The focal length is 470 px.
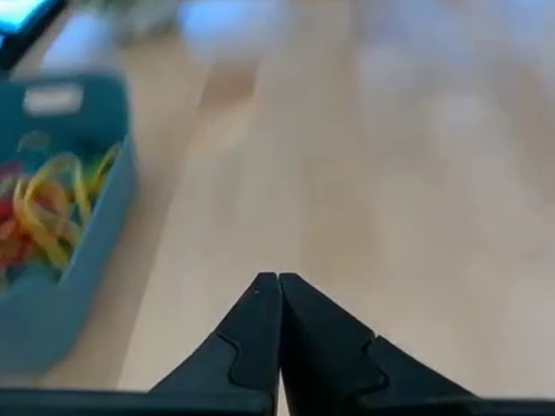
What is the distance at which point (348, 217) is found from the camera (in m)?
0.31

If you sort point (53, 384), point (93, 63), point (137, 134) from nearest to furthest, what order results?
point (53, 384), point (137, 134), point (93, 63)

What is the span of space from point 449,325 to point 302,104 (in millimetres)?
224

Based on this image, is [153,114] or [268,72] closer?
[153,114]

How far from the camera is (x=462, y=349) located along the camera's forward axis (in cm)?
23.8

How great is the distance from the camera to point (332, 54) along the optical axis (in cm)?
46.2

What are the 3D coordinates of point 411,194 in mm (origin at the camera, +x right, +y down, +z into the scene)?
(85, -9, 318)

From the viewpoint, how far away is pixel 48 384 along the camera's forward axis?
235mm

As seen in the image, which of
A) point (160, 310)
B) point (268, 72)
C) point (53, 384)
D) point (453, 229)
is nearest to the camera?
point (53, 384)

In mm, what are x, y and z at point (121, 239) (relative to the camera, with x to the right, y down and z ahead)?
(-105, 21, 307)

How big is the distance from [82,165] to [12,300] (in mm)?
166

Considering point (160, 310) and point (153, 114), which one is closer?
point (160, 310)

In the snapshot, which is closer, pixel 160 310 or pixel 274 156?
pixel 160 310

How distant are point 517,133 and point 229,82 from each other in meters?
0.24

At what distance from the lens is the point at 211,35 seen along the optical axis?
0.52 meters

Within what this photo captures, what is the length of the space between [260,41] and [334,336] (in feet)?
1.52

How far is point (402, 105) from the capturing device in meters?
0.39

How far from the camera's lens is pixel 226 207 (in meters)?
0.32

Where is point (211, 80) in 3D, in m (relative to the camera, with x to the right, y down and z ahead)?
(-0.064, -0.121, 0.446)

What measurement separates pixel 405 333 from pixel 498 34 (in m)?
0.34

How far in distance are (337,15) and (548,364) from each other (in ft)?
1.35

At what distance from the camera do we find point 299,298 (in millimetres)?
91

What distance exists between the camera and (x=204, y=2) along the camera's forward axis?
593 millimetres
